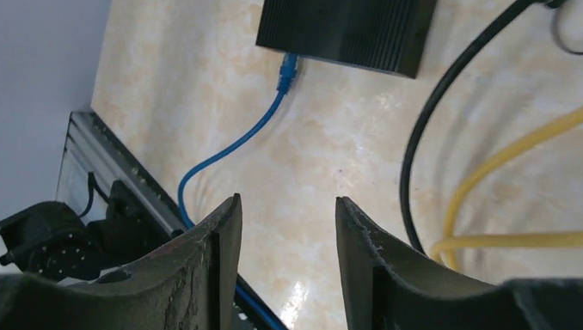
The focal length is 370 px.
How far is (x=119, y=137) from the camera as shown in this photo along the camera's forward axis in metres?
0.553

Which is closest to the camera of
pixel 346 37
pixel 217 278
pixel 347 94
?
pixel 217 278

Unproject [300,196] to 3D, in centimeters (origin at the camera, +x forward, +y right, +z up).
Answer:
(33.2, 0.8, -2.8)

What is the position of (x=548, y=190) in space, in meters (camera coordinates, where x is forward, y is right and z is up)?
(0.211, 0.149, -0.015)

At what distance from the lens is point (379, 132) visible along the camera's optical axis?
27.9 cm

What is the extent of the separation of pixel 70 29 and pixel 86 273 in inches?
16.01

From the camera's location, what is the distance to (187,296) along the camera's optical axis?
0.071m

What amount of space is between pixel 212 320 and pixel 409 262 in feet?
0.163

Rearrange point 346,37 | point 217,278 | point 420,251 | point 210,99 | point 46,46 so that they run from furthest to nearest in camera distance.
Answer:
point 46,46 > point 210,99 > point 346,37 > point 420,251 > point 217,278

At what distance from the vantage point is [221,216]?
4.61 inches

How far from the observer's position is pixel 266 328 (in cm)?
37.0

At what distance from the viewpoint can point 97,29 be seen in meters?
0.622

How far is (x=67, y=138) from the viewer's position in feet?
2.223

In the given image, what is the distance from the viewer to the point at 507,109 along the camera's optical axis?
222 millimetres

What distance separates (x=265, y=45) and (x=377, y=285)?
0.899 ft

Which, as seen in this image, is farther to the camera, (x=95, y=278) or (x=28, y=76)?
(x=28, y=76)

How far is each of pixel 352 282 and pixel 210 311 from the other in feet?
0.128

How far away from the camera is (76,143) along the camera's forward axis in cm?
64.8

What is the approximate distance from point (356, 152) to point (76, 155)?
0.554m

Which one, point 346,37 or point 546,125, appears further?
point 346,37

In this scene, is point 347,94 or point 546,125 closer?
point 546,125

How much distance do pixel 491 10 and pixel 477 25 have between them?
0.036ft

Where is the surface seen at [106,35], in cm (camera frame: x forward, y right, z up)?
(56.9, -28.6, 20.0)
